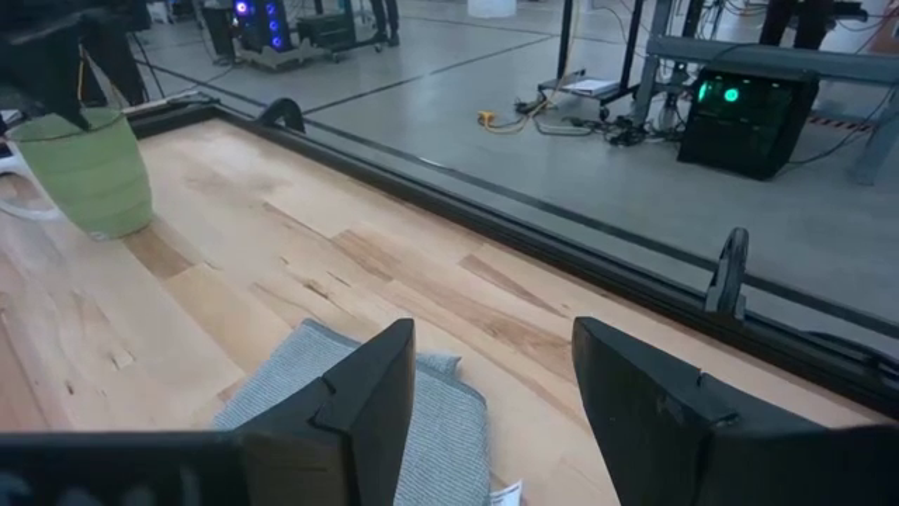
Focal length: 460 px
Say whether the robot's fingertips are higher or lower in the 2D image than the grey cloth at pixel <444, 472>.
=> Higher
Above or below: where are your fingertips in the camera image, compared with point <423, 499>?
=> Above
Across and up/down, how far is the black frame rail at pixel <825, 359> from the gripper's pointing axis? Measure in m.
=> 0.216 metres right, then 0.100 metres down
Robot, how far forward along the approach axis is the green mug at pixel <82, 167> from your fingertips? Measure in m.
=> 0.294 metres
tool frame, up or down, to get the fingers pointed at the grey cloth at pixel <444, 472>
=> Down
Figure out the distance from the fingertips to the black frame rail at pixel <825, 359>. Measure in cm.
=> 27.5 centimetres
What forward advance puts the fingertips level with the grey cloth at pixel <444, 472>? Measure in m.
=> 0.078 metres
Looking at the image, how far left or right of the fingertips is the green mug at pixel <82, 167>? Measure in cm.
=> 33.0 centimetres left
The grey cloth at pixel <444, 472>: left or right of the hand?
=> Left
